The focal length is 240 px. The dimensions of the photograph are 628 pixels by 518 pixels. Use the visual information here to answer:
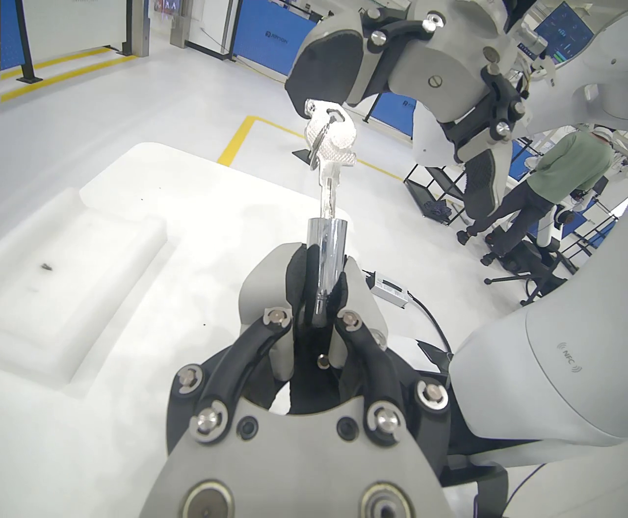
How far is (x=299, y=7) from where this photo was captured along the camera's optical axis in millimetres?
3466

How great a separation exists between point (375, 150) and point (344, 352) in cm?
411.8

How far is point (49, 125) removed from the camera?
4.500 ft

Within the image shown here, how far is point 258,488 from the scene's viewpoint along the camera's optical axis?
0.156 feet

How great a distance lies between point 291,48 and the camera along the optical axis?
3980 millimetres

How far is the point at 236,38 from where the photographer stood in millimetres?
3850

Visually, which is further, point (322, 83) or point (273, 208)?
point (273, 208)

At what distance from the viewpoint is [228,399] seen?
6.3 centimetres

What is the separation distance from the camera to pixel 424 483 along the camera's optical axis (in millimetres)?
47

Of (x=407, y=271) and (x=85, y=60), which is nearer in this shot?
(x=407, y=271)

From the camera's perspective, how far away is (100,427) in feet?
0.764

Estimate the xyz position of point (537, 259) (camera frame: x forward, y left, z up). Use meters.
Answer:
(2.398, -2.574, 0.043)

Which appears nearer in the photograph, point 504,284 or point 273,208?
point 273,208

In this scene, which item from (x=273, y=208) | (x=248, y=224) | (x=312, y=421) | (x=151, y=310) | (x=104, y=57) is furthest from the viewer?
(x=104, y=57)

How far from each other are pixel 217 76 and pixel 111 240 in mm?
3915

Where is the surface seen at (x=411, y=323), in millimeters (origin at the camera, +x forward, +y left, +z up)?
(1459, -701, -379)

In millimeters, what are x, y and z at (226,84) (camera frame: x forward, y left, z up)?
(3098, 1001, 2435)

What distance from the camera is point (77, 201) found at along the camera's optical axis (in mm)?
359

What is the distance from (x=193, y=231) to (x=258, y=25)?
515.9 cm

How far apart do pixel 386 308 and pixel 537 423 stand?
1195 millimetres

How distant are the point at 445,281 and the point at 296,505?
89.17 inches

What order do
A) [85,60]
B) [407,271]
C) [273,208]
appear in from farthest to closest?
[85,60] > [407,271] > [273,208]

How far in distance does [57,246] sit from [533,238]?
12.514 feet
